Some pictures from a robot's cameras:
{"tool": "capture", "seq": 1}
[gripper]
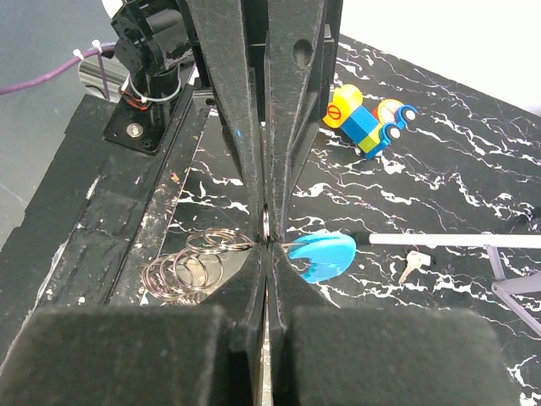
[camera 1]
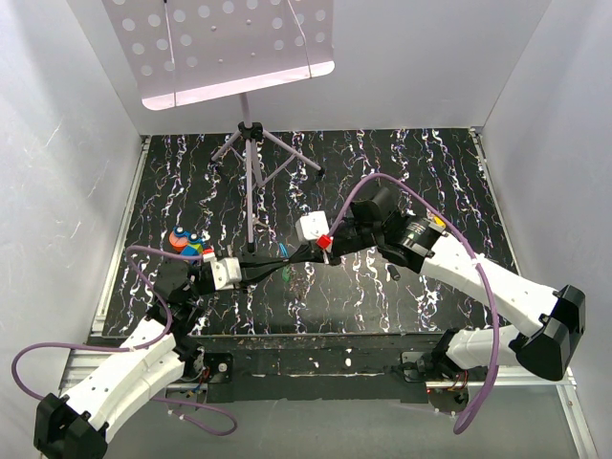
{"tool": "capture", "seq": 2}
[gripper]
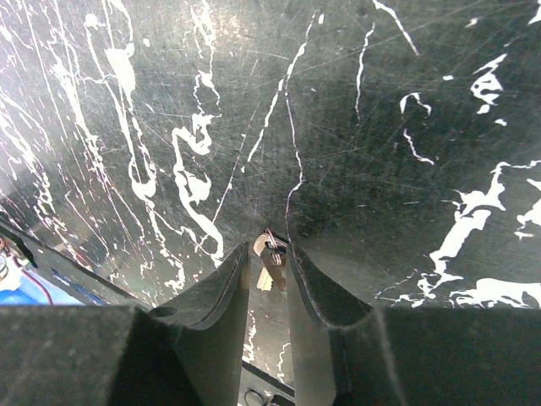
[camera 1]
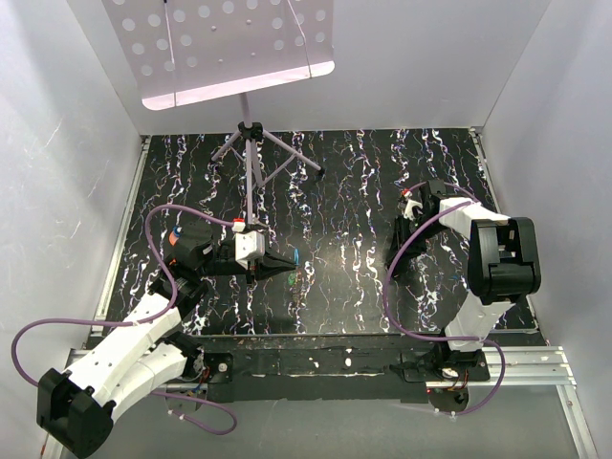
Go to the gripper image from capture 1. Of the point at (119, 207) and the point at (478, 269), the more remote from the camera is the point at (478, 269).
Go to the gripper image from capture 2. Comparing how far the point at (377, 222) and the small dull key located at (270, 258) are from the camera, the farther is the small dull key located at (270, 258).
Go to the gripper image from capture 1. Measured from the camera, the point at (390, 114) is 49.1 centimetres away.
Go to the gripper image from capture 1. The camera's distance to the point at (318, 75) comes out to 14.7 centimetres.
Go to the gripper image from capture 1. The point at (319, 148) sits 49.7 centimetres from the camera.
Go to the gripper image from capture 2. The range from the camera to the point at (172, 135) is 15.1 centimetres.
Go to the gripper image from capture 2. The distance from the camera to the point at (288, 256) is 13.5 centimetres.
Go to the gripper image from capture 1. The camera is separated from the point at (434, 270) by 47.7 centimetres.
